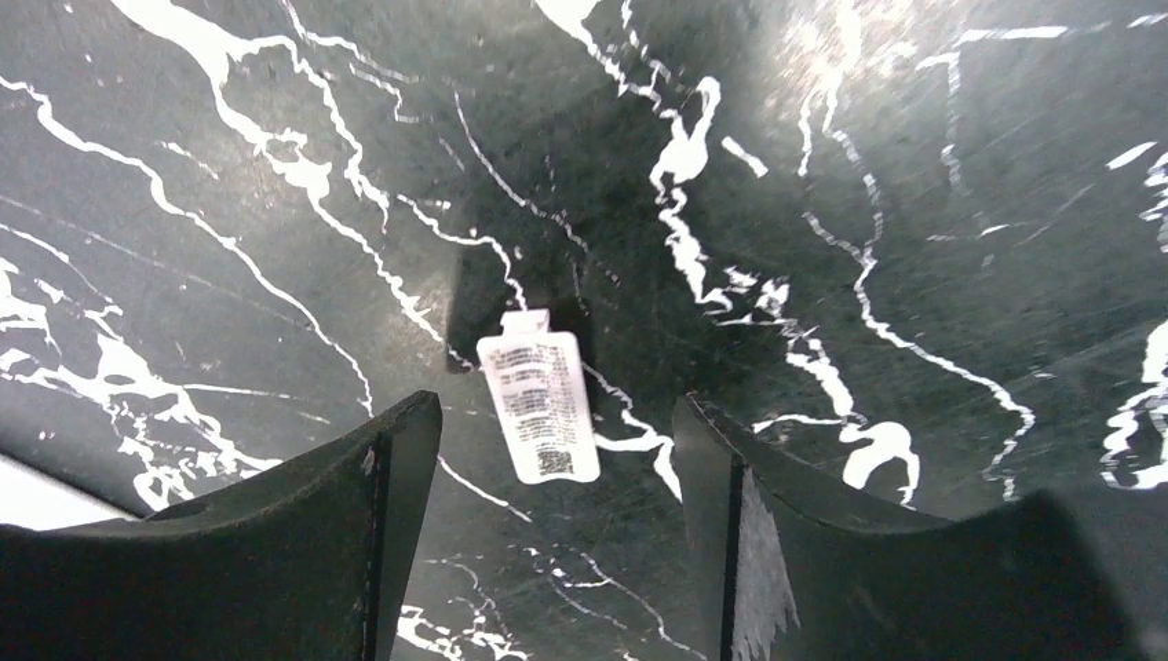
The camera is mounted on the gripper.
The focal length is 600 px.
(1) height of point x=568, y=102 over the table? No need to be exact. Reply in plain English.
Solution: Its height is 0 millimeters.
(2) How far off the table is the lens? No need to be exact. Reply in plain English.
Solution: It's 123 millimeters up.
